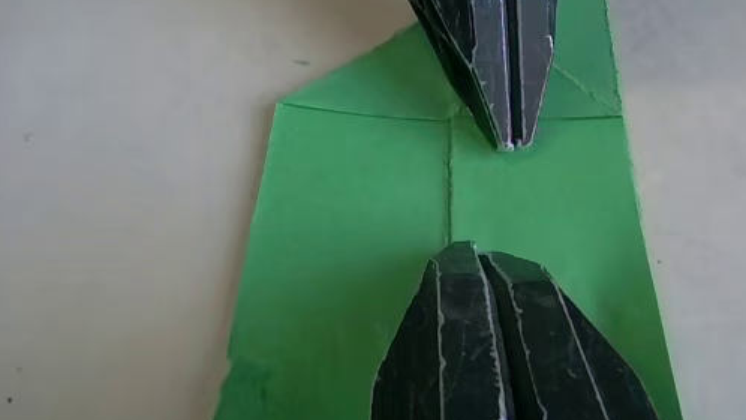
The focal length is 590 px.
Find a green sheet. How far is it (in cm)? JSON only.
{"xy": [379, 176], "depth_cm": 11.5}
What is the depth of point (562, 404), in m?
0.060
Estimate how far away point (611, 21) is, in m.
0.132
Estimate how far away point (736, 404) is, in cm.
9.3
